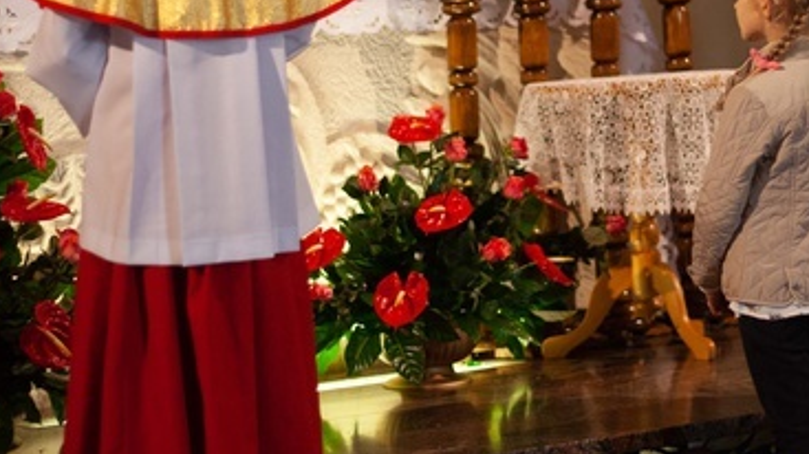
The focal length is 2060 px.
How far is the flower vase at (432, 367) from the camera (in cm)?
539.8
